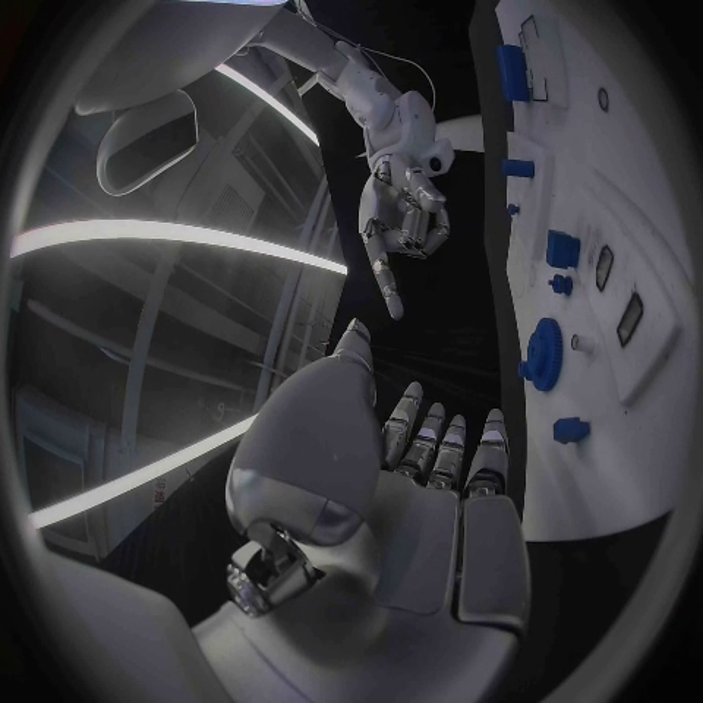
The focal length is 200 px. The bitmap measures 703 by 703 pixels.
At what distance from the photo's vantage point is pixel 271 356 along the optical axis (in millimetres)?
2199

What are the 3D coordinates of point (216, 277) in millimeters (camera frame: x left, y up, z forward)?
(1526, 671, 1794)

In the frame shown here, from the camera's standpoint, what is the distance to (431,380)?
43.13 inches

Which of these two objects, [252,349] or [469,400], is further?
[252,349]

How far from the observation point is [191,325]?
5.423 ft

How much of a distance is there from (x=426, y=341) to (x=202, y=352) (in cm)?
219.5

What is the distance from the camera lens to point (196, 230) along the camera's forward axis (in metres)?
1.055

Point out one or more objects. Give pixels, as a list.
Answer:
- board (615, 218)

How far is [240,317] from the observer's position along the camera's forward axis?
6.721 feet

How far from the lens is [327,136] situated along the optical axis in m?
1.185

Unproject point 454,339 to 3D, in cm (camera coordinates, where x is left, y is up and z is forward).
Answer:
(-63.6, 7.4, 115.2)

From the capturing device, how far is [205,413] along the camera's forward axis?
5.995 ft

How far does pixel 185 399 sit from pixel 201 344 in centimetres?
51.7

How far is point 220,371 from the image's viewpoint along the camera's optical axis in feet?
6.332

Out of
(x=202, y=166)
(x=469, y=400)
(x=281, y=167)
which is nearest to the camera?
(x=469, y=400)

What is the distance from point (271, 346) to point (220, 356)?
0.611 metres

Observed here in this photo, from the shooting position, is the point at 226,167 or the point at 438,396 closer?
the point at 438,396

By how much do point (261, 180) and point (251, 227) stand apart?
1.746 feet
